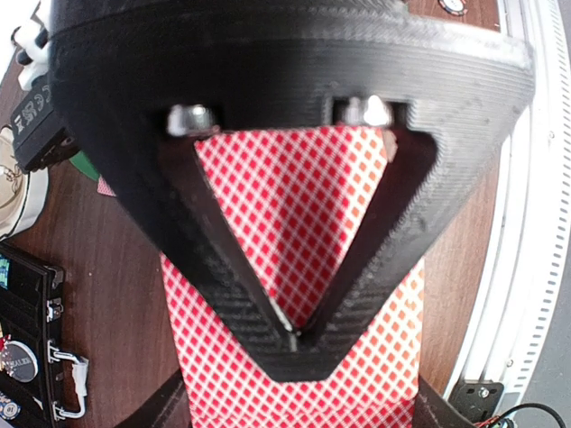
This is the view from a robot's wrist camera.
1. What is the depth value of the cards @ <294, 214>?
7.1 cm
2. How far does the camera sit from point <415, 312>?
6.7 cm
3. Point <518, 202> — depth?
26.3 cm
4. Say the depth of point <81, 223>.
28.9 cm
5. Which would the camera see as farther away: point <512, 237> or point <410, 181>?
Point <512, 237>
6. So is point <65, 116> further from the camera than 1.7 cm, would you say? Answer yes or no.
Yes
7. Depth estimate for point <333, 214>, please.
7.0 cm
